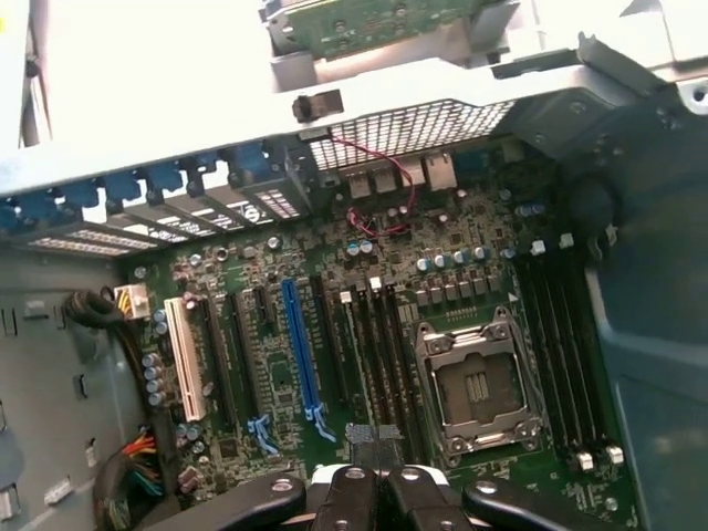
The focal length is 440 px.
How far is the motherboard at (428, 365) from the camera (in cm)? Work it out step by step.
Real size: about 30.9 cm
Endpoints: (173, 420), (594, 330)
Size in the image = sqrt((594 - 173)^2 + (420 - 330)^2) = 431 px
Depth = focal length * real size / size in the image = 440 * 30.9 / 431 = 31.5 cm
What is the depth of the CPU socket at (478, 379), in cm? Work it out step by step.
Real size: about 8.3 cm
Endpoints: (468, 329), (492, 446)
Size in the image = sqrt((492 - 468)^2 + (446 - 329)^2) = 119 px
Depth = focal length * real size / size in the image = 440 * 8.3 / 119 = 30.7 cm
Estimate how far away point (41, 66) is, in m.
0.342
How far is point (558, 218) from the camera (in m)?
0.314
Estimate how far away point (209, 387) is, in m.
0.308
